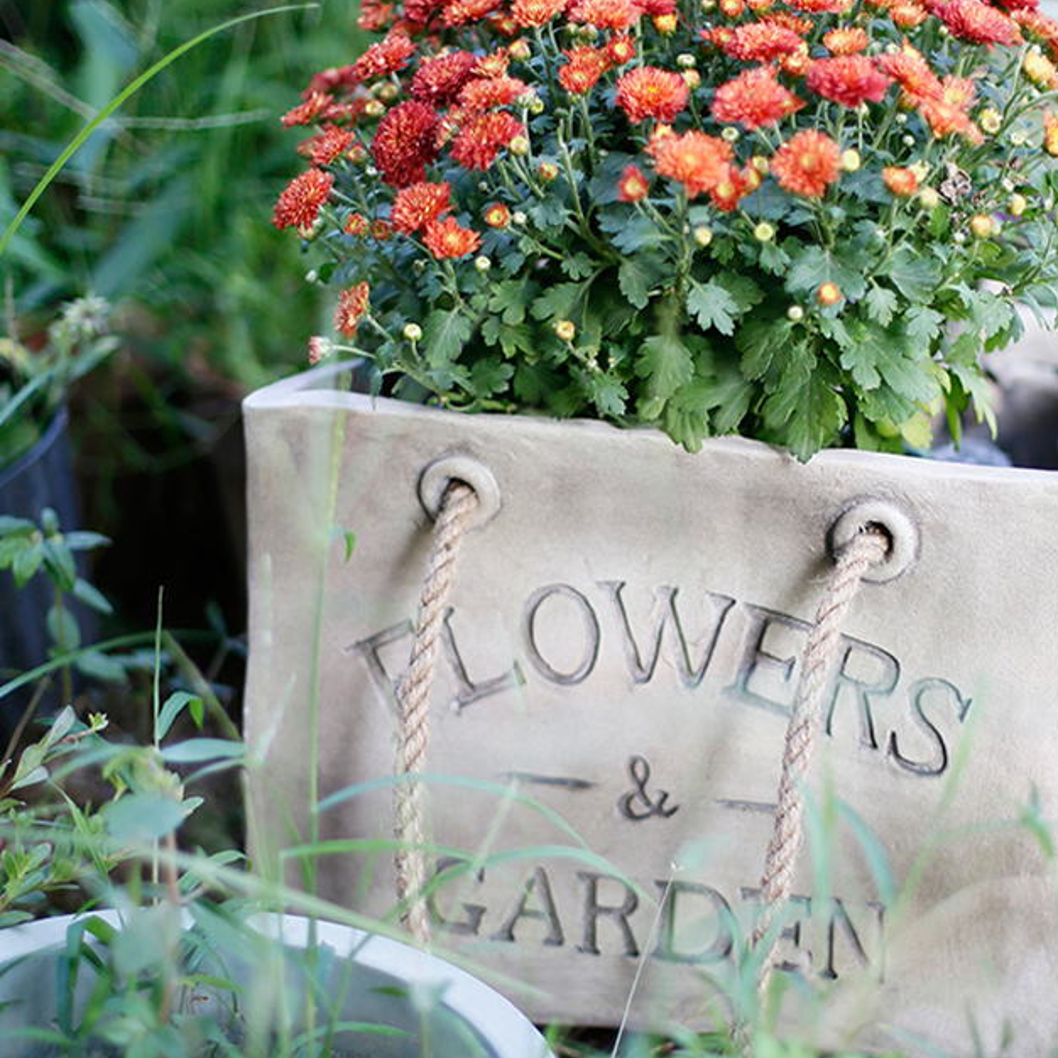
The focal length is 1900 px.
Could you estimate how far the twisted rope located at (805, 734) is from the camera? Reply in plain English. In camera coordinates, the twisted rope located at (805, 734) has a depth of 55.7 cm.
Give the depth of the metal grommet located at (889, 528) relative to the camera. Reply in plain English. From where the picture was taken, the metal grommet located at (889, 528) is about 57.2 cm away.
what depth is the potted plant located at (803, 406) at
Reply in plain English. From the lens, the potted plant located at (803, 406) is about 56.6 cm away.
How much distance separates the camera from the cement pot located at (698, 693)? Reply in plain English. In camera coordinates, the cement pot located at (698, 693) has a depth of 60.1 cm.
